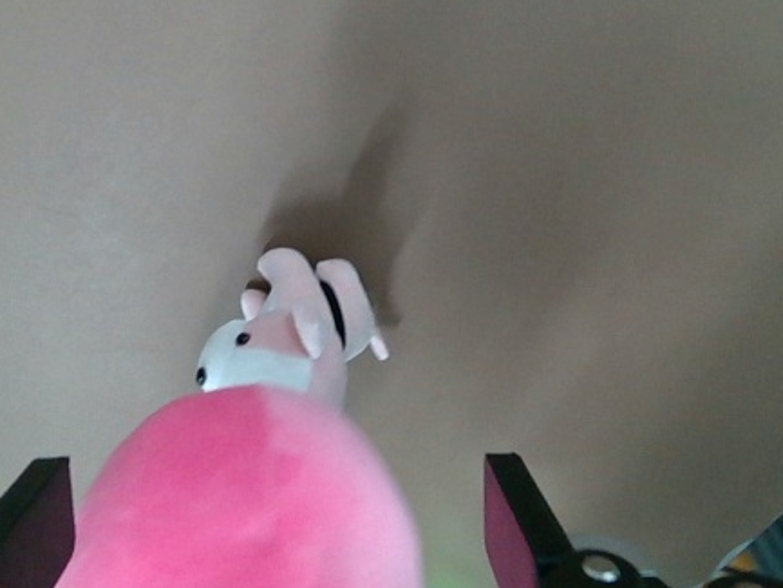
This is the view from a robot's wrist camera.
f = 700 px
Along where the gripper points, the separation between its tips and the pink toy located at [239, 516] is 0.038 m.
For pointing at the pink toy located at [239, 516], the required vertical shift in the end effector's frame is down.
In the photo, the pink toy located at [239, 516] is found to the left of the gripper.
